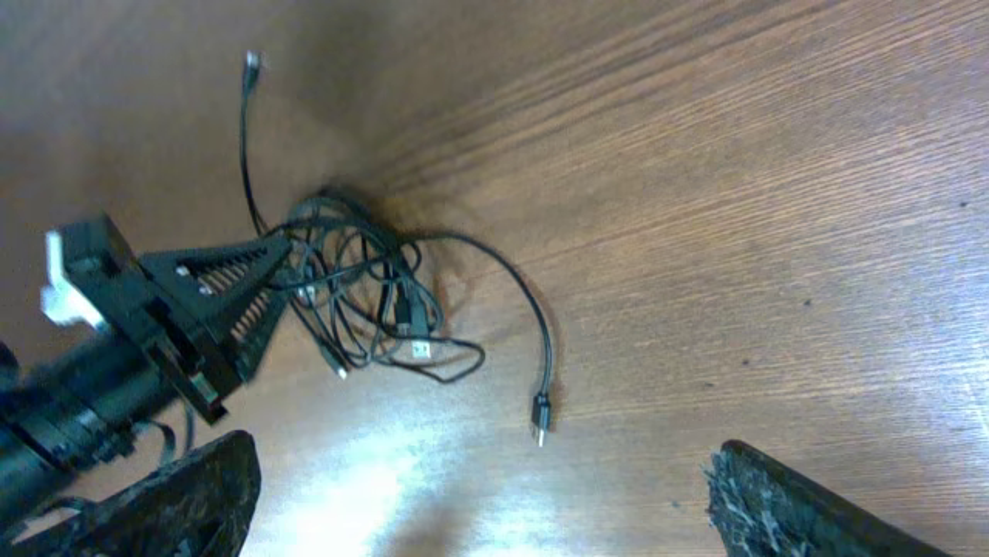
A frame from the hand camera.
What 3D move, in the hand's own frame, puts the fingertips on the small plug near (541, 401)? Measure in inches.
Right: 1.3 inches / down: 5.4 inches / forward: 7.6 inches
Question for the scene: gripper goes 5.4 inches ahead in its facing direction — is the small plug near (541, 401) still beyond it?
Yes
